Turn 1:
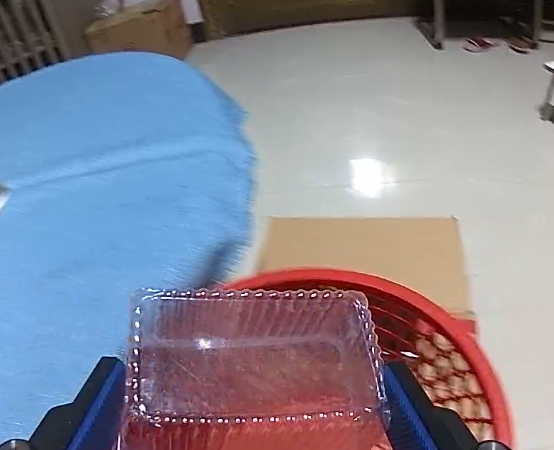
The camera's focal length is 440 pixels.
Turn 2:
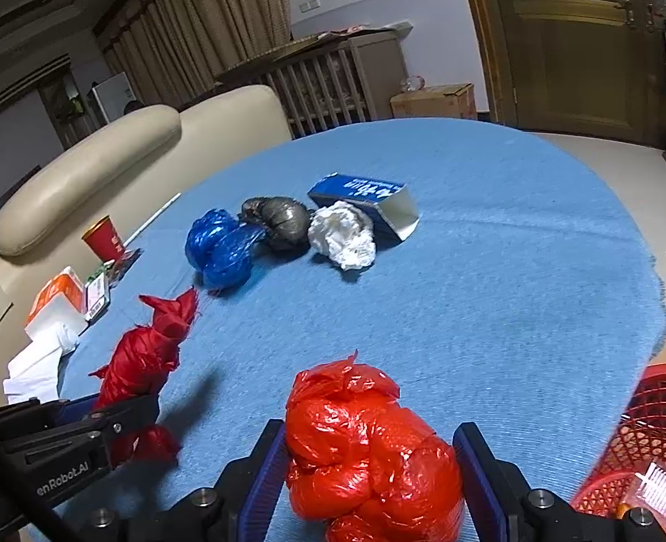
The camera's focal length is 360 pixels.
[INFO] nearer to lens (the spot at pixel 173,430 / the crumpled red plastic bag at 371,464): The crumpled red plastic bag at 371,464.
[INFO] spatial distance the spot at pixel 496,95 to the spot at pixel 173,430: 261 centimetres.
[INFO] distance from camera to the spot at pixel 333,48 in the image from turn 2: 182 centimetres.
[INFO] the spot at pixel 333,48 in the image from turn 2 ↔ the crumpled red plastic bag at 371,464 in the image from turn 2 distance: 220 centimetres.
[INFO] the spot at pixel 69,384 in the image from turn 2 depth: 34 centimetres.
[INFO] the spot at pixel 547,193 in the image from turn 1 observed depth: 110 centimetres.
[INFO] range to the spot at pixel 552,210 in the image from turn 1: 104 centimetres.
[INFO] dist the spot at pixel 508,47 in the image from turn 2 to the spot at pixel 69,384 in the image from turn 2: 267 centimetres.
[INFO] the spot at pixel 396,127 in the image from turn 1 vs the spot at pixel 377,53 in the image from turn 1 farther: The spot at pixel 377,53 in the image from turn 1.
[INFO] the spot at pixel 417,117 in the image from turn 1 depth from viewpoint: 148 centimetres.
